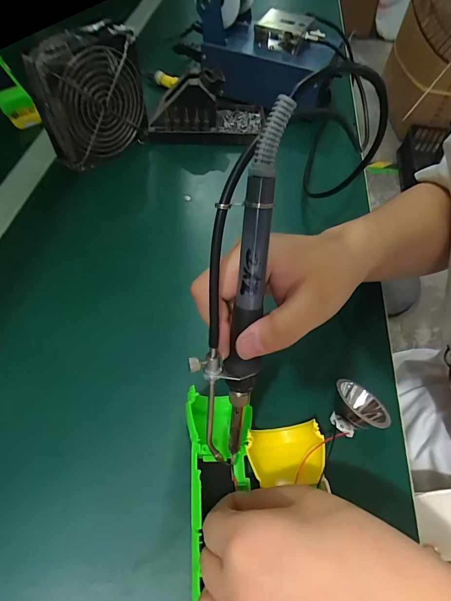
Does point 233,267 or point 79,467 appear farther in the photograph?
point 79,467

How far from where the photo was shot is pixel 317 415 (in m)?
0.266

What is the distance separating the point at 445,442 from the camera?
0.292 metres

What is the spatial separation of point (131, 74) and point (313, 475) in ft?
1.477

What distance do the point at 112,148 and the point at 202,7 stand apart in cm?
23.3

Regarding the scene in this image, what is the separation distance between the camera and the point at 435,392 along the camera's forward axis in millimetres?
327

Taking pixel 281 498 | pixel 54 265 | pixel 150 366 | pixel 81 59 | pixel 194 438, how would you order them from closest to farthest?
pixel 281 498 → pixel 194 438 → pixel 81 59 → pixel 54 265 → pixel 150 366

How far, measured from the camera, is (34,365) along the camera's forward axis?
0.514 metres

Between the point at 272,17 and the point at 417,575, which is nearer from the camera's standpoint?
the point at 417,575

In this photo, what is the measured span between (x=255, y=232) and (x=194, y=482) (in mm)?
160

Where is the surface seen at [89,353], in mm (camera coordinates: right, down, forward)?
(-218, 85, 535)

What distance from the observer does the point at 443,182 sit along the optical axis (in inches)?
11.77

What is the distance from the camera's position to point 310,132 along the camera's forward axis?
0.560 m

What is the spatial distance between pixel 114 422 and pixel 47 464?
106 millimetres

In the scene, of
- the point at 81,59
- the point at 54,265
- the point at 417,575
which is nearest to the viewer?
the point at 417,575

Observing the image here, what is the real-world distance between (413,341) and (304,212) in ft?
3.051

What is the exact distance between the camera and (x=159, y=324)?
21.36 inches

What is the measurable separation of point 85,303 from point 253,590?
454 millimetres

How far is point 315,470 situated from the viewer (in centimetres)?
22.9

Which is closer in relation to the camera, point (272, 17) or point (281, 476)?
point (281, 476)

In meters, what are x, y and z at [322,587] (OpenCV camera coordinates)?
(0.039, 0.116, 0.136)

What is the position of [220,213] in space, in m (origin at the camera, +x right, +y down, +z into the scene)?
(-0.002, -0.040, 0.155)

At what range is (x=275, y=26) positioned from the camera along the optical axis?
444 millimetres
